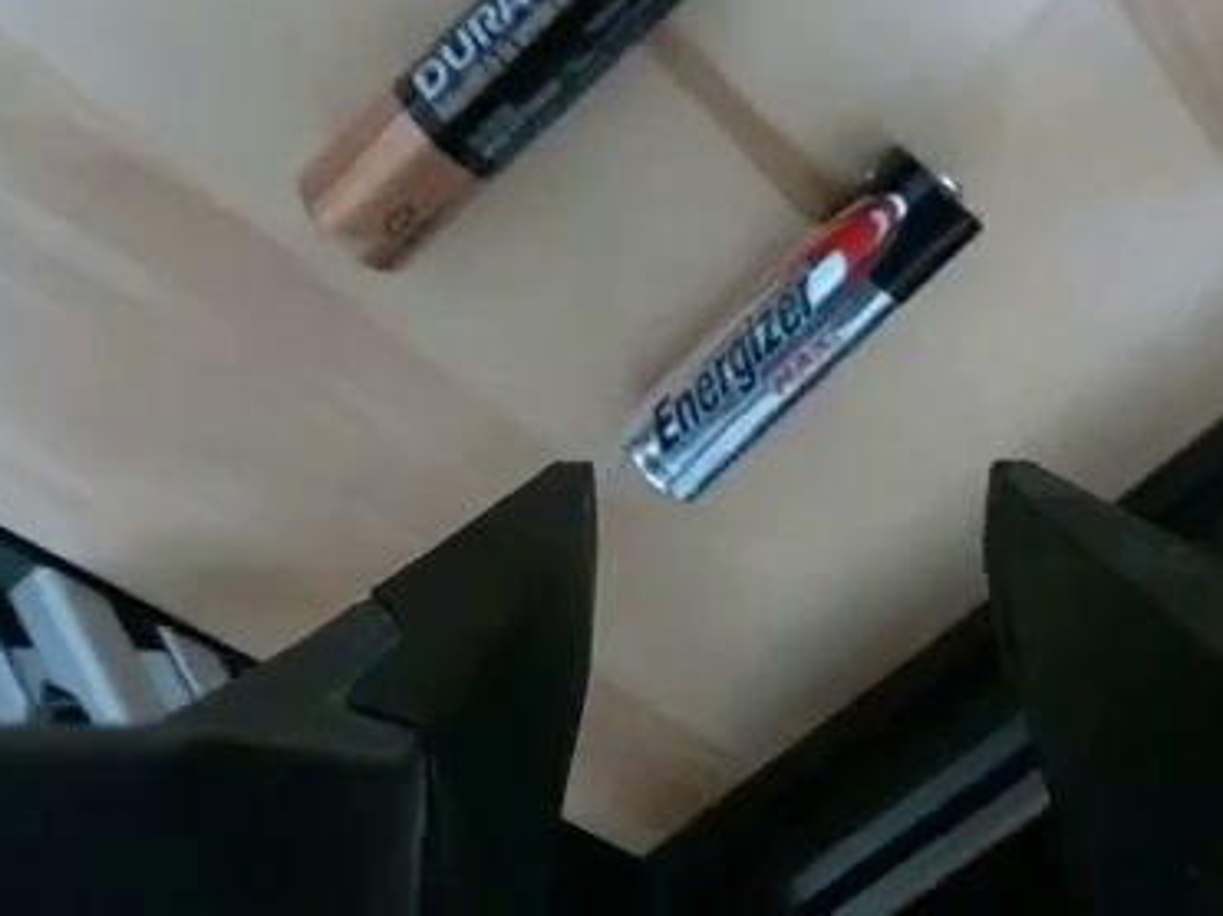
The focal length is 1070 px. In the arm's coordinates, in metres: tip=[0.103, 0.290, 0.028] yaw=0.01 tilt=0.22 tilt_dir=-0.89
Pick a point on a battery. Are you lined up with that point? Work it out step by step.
Battery: pixel (875, 255)
Spot straight below the gripper: (752, 398)
Offset right in the image ≈ 0.013 m
Offset up in the image ≈ 0.017 m
Image right, in the arm's axes = (cos(yaw), sin(yaw)) = (cos(0.01), sin(0.01)) = (1.000, 0.010)
Image up, in the arm's axes = (-sin(yaw), cos(yaw)) = (-0.010, 1.000)
Move = offset right × image right + offset up × image up = 0.013 × (1.000, 0.010) + 0.017 × (-0.010, 1.000) = (0.013, 0.017) m
Goal = tip + move = (0.103, 0.290) + (0.013, 0.017) = (0.116, 0.307) m
Length of the move = √(0.013² + 0.017²) = 0.021 m
Lined up (within 0.02 m)? 0.021 ≥ 0.02, so no
